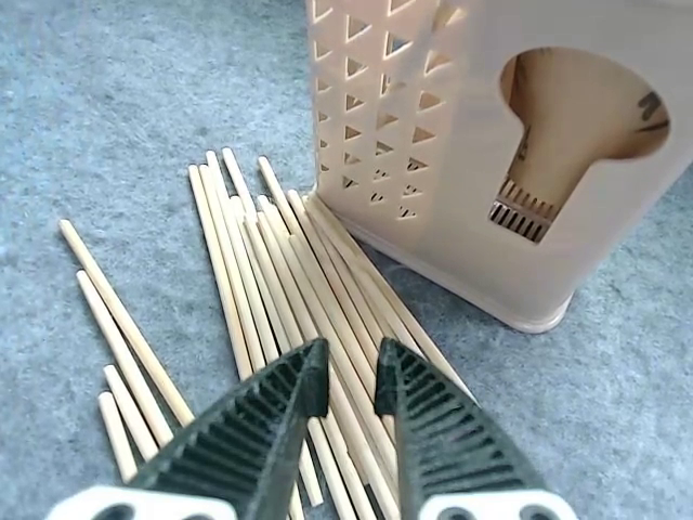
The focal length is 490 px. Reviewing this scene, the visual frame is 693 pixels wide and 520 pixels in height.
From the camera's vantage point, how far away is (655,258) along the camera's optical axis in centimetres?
26.3

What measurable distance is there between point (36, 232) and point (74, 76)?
0.127 meters

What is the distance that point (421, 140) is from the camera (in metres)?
0.187

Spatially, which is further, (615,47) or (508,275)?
(508,275)

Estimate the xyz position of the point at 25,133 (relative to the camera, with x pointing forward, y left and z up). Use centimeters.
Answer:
(28.6, 19.6, 7.4)

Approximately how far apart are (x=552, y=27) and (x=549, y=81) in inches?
0.84

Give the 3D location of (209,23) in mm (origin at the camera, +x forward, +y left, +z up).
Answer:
(359, 110, 174)

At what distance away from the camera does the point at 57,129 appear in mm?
290

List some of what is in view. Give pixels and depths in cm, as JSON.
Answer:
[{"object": "basket", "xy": [433, 217], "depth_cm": 21.5}]

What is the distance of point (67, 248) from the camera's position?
24.4cm

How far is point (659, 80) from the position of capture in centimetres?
12.5

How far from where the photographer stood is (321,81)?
19.9cm

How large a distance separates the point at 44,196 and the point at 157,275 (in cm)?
8.3

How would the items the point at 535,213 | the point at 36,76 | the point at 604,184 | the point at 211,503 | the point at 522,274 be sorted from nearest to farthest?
the point at 211,503 → the point at 604,184 → the point at 535,213 → the point at 522,274 → the point at 36,76

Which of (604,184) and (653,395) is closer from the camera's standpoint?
(604,184)

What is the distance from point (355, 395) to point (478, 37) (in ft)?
0.459

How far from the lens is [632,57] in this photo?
0.124 metres

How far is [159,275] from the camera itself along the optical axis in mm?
239
